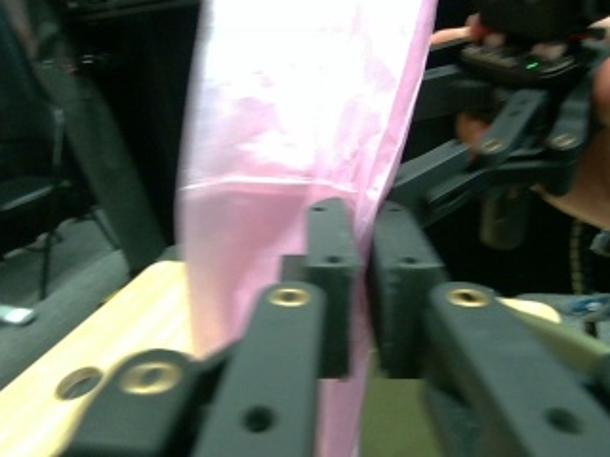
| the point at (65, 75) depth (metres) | 1.27 |
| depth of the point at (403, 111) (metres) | 0.12 |
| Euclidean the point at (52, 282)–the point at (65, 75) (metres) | 1.05 |
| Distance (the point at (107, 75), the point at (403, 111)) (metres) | 1.44 |
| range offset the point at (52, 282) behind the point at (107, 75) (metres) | 0.58 |
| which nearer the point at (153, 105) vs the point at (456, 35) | point at (456, 35) |
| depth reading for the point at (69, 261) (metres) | 2.05 |
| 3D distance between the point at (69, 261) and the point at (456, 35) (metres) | 2.23 |
